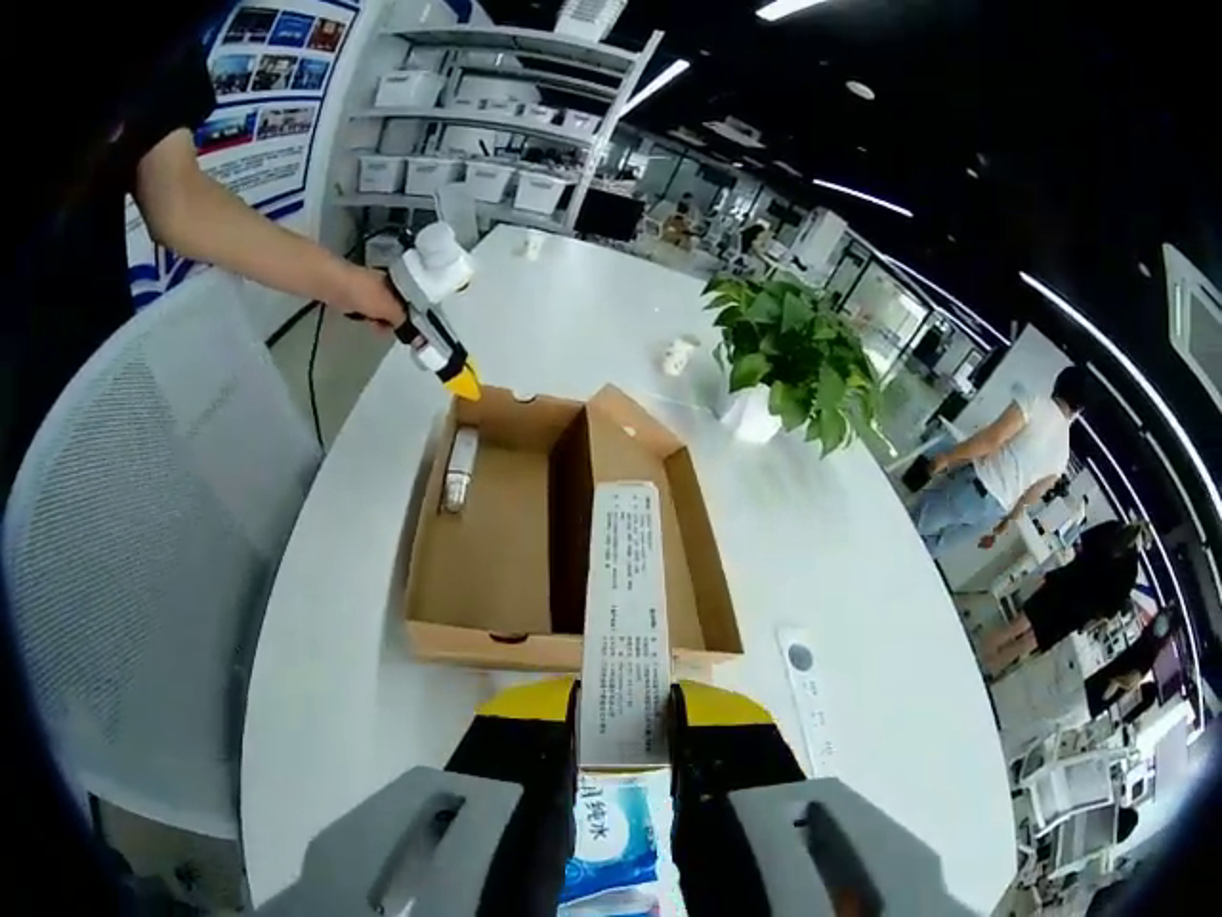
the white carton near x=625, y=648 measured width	2.6 cm
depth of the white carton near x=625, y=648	11.9 cm
